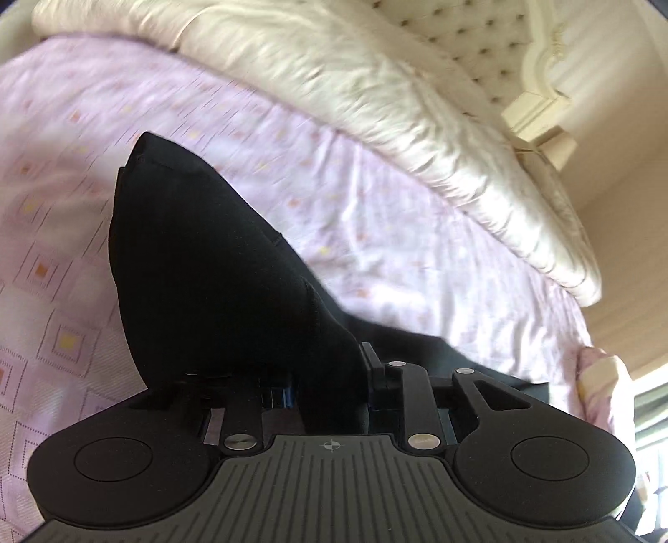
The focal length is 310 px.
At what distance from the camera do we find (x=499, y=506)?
0.122 ft

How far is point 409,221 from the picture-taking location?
0.437 m

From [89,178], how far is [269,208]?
0.178m

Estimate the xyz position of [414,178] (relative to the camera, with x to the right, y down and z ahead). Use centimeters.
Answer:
(14.8, -17.7, 52.5)

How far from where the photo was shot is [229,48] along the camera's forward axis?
33.3 centimetres

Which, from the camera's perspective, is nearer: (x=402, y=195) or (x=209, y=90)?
(x=209, y=90)

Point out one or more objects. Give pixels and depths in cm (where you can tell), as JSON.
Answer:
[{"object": "pants", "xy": [208, 272]}, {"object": "cream quilt", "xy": [375, 84], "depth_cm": 48.0}, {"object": "bedsheet", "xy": [417, 233], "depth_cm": 43.3}, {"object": "tufted headboard", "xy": [471, 37], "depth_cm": 110.2}]

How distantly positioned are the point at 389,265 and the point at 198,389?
0.297m

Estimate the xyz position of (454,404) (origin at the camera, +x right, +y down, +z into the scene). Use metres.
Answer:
(0.037, 0.039, 0.083)

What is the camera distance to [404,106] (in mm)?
488

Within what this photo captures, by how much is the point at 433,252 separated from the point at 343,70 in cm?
32.0

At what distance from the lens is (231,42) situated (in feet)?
1.074

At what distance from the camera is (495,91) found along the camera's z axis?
1.357 m

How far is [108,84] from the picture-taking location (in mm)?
248

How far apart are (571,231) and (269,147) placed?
118.0cm

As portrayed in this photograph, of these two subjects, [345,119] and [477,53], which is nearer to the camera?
[345,119]

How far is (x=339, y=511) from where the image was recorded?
1.62 inches

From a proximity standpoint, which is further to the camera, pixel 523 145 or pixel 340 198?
pixel 523 145
